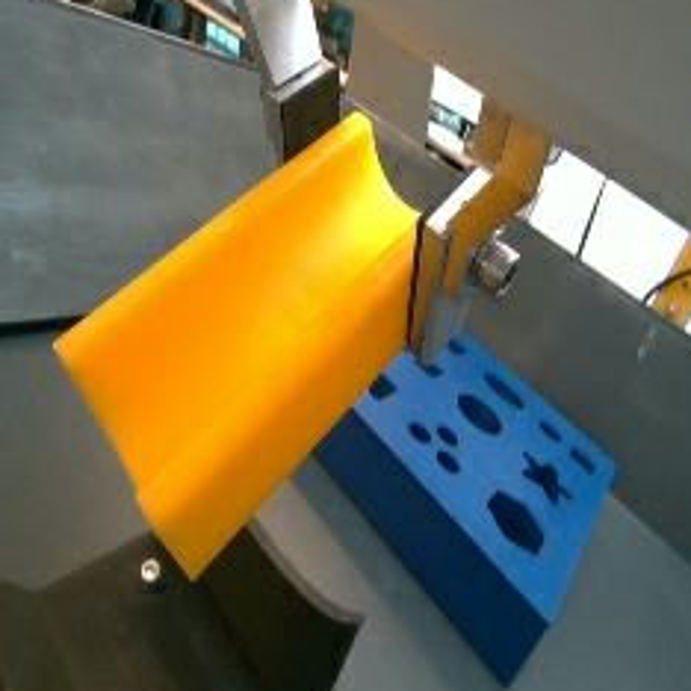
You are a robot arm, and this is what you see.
[INFO] estimated depth of the arch at 243,349: 11.5 centimeters
[INFO] range to the spot at pixel 157,326: 11.0 centimeters
[INFO] measured depth of the spot at pixel 208,645: 22.6 centimeters
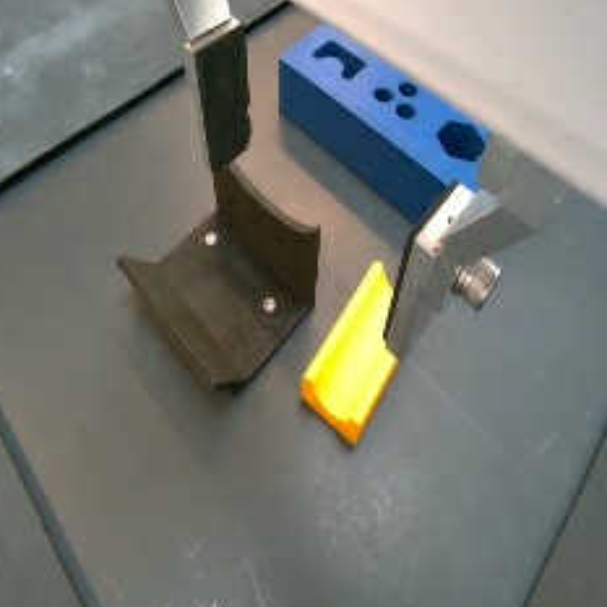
[INFO] estimated depth of the spot at pixel 358,386: 29.5 centimeters
[INFO] range to the fixture at 233,295: 33.8 centimeters
[INFO] measured depth of the board at 379,118: 37.8 centimeters
